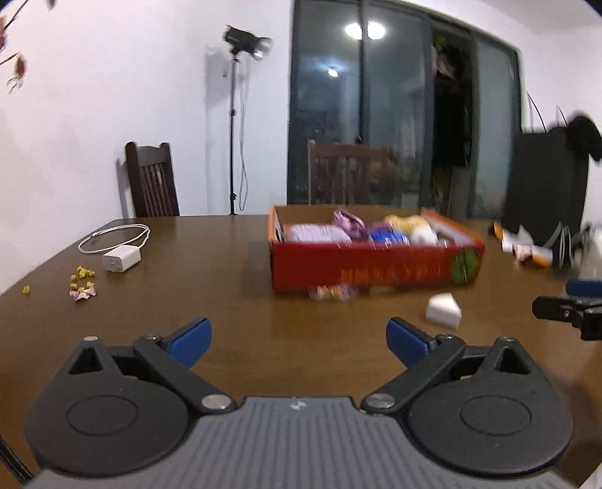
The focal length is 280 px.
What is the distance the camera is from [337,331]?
0.29m

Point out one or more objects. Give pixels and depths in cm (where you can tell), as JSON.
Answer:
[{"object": "purple satin bow", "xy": [347, 222], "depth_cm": 51.2}, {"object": "black bag", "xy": [545, 180]}, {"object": "lilac fluffy cloth", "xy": [316, 232], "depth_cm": 46.4}, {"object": "yellow-white plush", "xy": [409, 225], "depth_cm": 51.7}, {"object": "orange-white packet", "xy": [527, 248], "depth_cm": 48.5}, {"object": "red cardboard box", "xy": [376, 271], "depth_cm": 36.0}]

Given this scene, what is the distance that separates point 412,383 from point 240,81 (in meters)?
2.11

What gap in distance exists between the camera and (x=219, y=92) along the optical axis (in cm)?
171.1

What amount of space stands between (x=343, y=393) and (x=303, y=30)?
7.752 ft

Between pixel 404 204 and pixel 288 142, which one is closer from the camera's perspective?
pixel 288 142

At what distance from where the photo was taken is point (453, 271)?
1.225 feet

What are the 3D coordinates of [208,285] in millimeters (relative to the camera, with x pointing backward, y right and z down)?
(-376, -127, 47)

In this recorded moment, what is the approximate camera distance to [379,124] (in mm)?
2024

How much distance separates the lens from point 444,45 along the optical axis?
7.018 ft

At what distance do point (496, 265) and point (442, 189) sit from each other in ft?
8.74

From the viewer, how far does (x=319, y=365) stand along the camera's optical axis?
24.2 cm

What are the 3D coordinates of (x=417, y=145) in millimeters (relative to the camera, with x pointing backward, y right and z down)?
(-2091, 983, -888)

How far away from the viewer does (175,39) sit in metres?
0.98

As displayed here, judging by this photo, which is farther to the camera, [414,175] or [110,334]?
[414,175]

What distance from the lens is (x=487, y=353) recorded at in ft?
0.26

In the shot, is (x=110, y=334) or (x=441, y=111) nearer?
(x=110, y=334)

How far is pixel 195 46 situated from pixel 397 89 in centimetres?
155.7
